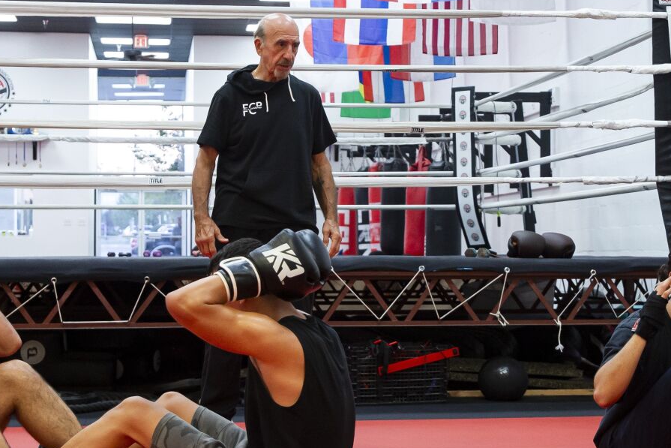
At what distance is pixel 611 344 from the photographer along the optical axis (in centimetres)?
317

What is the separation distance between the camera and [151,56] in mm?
19436

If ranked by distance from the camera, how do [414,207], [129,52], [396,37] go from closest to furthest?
[414,207], [396,37], [129,52]

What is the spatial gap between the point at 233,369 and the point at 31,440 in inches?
50.7

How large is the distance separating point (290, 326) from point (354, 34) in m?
6.48

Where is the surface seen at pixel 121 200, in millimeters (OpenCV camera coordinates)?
(-4228, -462, 22309)

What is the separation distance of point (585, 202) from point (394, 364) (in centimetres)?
469

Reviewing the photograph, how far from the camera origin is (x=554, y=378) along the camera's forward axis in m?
5.58

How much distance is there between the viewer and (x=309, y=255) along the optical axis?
2.32 m

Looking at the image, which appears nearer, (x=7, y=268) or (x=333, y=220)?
(x=333, y=220)

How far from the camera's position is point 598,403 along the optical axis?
9.72ft

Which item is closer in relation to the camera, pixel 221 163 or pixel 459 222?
pixel 221 163

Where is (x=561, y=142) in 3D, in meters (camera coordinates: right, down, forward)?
(2.04, -0.74, 9.78)

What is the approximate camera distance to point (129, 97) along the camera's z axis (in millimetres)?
25029

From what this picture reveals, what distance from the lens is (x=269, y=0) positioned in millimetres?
15510

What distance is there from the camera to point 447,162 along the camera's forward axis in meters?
8.46

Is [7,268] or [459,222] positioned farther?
[459,222]

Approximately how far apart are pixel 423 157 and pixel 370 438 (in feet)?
16.4

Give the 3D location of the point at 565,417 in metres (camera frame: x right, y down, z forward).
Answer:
(1.02, 0.86, 4.77)

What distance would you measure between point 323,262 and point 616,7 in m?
7.09

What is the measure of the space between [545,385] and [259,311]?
135 inches

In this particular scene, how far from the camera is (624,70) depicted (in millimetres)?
4612

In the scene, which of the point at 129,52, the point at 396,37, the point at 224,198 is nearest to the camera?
the point at 224,198
